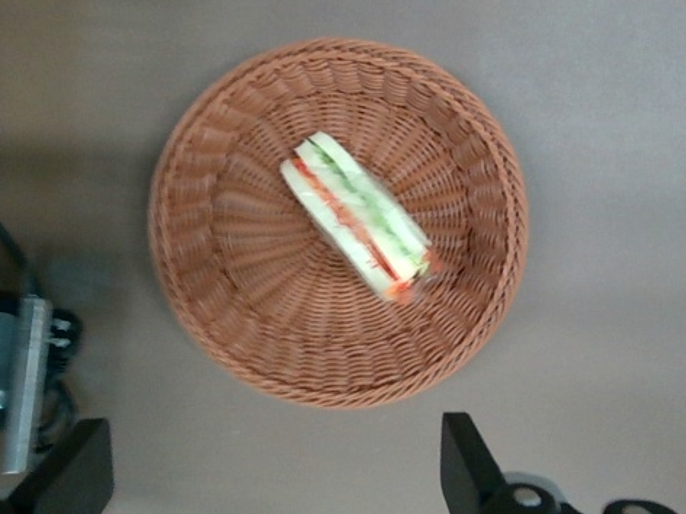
Seen from the camera, the point at <474, 359> lies further off than the point at <587, 68> by about 6.9 cm.
In the real scene, the point at <400, 158> and the point at <587, 68> are separated by 17.1 cm, point to point.
From the viewpoint of this photo, the point at <207, 305> is 47.4 cm away.
